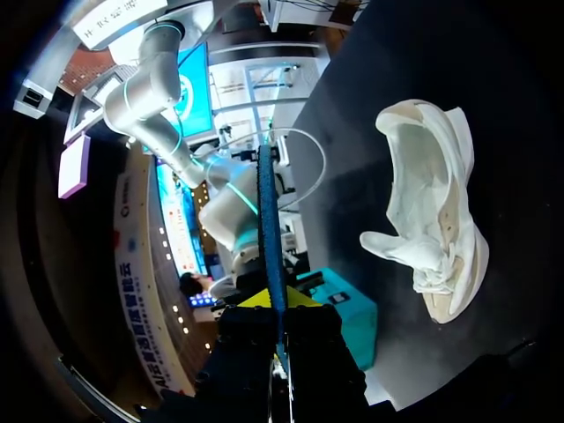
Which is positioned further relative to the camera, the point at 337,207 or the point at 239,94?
the point at 239,94

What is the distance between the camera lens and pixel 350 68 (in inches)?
11.44

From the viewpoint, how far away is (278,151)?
3228 mm

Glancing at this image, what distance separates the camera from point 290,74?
7.778 ft

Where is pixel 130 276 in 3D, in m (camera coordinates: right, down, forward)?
(-4.539, 1.834, 4.074)

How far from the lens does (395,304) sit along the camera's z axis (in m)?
0.331

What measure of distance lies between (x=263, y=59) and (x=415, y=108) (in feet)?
6.682

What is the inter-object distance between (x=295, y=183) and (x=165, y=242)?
6671 millimetres

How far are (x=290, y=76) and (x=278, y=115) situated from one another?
1209mm

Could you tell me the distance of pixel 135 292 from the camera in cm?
402.7

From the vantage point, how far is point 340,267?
0.622m

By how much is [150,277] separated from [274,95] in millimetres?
5776

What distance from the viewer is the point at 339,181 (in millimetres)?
512

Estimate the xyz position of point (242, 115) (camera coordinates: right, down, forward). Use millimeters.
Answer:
(-883, -2348, 3838)

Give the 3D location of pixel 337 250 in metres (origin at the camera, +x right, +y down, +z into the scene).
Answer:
(0.200, 0.122, 0.623)

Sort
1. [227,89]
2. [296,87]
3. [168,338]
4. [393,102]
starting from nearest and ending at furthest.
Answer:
[393,102] → [296,87] → [227,89] → [168,338]

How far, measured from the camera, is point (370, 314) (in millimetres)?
401

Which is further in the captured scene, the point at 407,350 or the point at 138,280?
the point at 138,280

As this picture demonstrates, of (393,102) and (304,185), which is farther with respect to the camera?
(304,185)

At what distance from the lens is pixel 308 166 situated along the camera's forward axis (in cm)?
73.1

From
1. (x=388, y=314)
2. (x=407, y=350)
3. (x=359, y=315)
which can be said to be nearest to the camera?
(x=407, y=350)

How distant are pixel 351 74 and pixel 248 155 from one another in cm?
303.4

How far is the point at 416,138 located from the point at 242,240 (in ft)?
1.064
